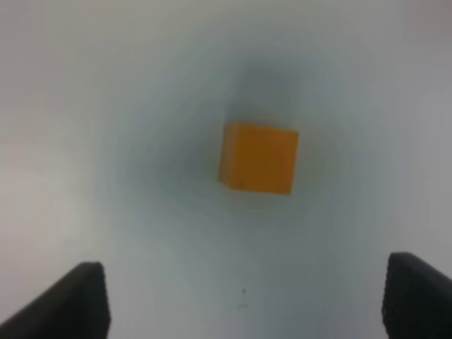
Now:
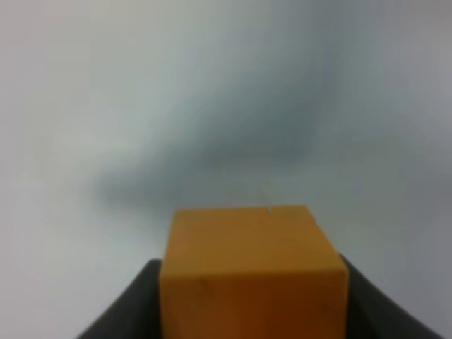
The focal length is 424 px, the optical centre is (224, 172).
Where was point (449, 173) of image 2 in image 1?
[354, 138]
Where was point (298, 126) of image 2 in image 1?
[283, 100]
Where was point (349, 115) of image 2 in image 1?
[308, 99]
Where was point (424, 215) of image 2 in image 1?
[340, 159]
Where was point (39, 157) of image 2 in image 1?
[146, 93]
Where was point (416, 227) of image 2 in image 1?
[335, 165]
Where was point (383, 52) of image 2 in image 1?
[328, 70]
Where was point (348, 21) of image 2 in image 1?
[313, 52]
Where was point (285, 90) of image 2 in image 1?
[279, 80]
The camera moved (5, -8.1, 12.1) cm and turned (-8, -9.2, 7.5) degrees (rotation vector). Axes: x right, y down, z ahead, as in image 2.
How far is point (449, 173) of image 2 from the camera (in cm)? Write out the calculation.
Same point in image 1: (354, 138)
Lens distortion: small
With the camera's turn undone = (354, 138) rotated by (8, 9.2, -7.5) degrees = (427, 50)
Shift in y = 50 - 173 = -123 px
Pixels from centre = 50 - 172 = -122 px
Depth = (focal length * move down - pixels from centre * move ahead) / shift = (424 * (-8.1) - (-122) * 12.1) / (-123) = (-3434.4 - (-1476.2)) / (-123) = -1958.2 / (-123) = 15.9 cm
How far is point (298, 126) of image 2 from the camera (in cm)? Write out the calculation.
Same point in image 1: (283, 100)
Lens distortion: small
With the camera's turn undone = (283, 100) rotated by (8, 9.2, -7.5) degrees = (343, 21)
Shift in y = 21 - 126 = -105 px
Pixels from centre = 21 - 172 = -151 px
Depth = (focal length * move down - pixels from centre * move ahead) / shift = (424 * (-8.1) - (-151) * 12.1) / (-105) = (-3434.4 - (-1827.1)) / (-105) = -1607.3 / (-105) = 15.3 cm
